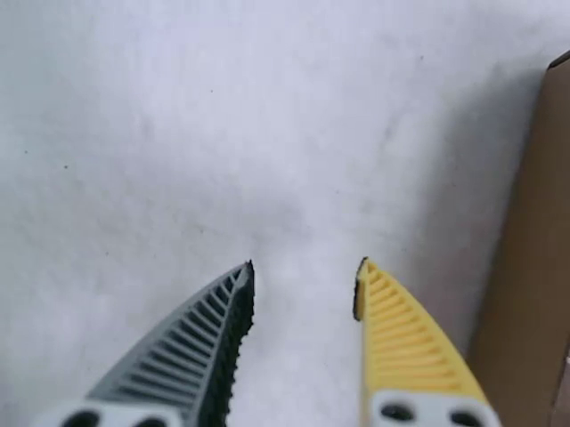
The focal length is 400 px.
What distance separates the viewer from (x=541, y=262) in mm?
120

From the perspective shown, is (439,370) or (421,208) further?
(421,208)

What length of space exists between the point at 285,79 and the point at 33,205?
0.108 meters

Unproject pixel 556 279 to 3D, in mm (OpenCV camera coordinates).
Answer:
(75, 18, 111)

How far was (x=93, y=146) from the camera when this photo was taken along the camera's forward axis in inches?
6.12

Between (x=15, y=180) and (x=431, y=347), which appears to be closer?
(x=431, y=347)

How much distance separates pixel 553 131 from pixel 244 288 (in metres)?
0.113

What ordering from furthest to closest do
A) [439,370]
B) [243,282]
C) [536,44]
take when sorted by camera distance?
[536,44] > [243,282] > [439,370]

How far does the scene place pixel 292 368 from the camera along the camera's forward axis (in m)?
0.153

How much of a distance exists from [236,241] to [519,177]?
0.353 feet

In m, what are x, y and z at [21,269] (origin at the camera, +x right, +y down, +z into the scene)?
(-0.101, 0.021, 0.155)

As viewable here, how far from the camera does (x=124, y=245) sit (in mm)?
155

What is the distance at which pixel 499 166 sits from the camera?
15.2cm

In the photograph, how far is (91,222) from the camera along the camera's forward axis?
155 millimetres

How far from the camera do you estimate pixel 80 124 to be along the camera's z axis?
0.511 feet

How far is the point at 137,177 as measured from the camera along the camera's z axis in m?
0.155

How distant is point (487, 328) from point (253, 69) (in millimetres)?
128

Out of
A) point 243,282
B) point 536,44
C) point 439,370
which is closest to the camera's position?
point 439,370

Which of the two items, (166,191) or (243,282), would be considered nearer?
(243,282)

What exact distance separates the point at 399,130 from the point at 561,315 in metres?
0.081

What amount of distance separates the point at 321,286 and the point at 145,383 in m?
0.083

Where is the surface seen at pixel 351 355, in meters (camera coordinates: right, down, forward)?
(0.025, 0.053, 0.153)

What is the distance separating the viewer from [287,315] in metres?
0.153
